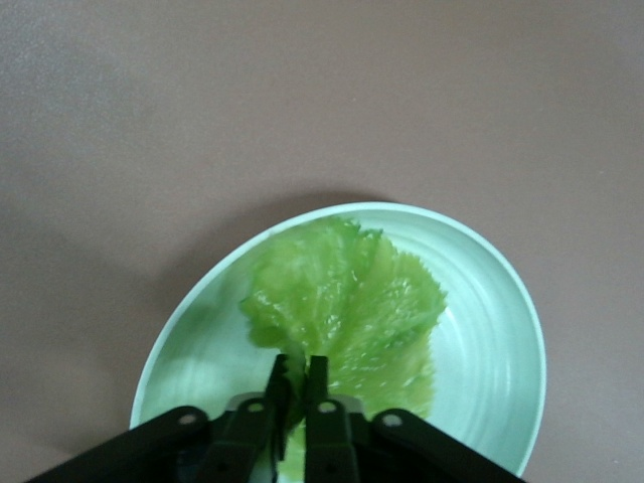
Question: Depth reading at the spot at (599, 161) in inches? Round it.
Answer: 9 inches.

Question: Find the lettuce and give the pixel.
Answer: (347, 303)

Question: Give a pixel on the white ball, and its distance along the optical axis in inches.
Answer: I can't tell, because I don't see any white ball.

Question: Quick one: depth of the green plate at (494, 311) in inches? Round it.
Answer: 8 inches.

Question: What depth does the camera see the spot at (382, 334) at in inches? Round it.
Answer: 6 inches.

